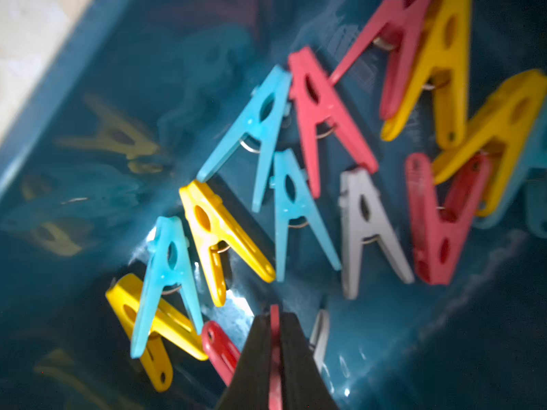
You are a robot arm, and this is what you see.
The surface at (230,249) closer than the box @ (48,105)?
nope
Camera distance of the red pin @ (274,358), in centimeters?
7.4cm
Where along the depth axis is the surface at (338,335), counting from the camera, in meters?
0.123m
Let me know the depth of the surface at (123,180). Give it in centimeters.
8.0cm
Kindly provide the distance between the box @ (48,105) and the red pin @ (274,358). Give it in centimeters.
8.6cm
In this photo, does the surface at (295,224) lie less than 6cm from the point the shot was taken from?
nope
